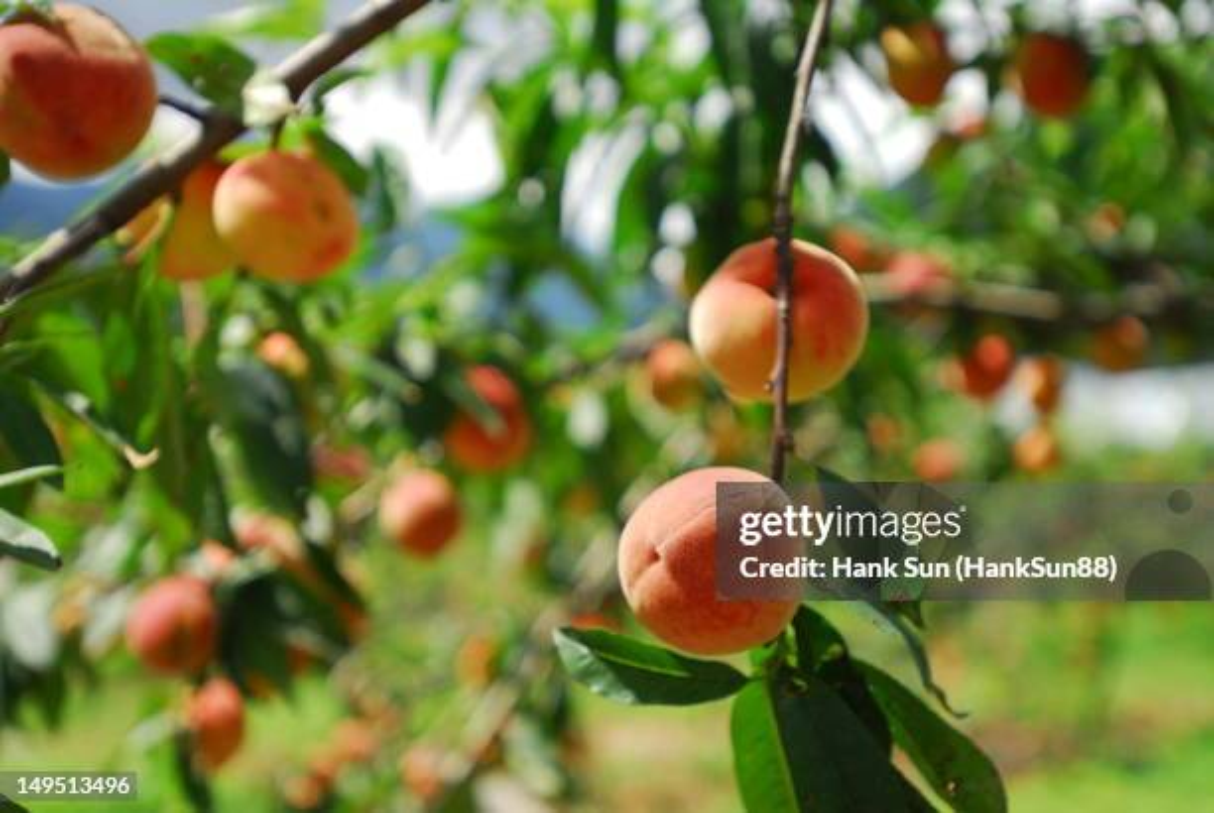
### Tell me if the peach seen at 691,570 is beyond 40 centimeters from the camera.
Yep.

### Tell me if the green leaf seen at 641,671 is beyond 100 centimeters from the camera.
Nope.

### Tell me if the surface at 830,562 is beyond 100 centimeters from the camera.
Nope.

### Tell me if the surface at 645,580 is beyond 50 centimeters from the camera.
Yep.

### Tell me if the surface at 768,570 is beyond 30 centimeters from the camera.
Yep.

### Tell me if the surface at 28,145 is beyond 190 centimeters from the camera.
Nope.

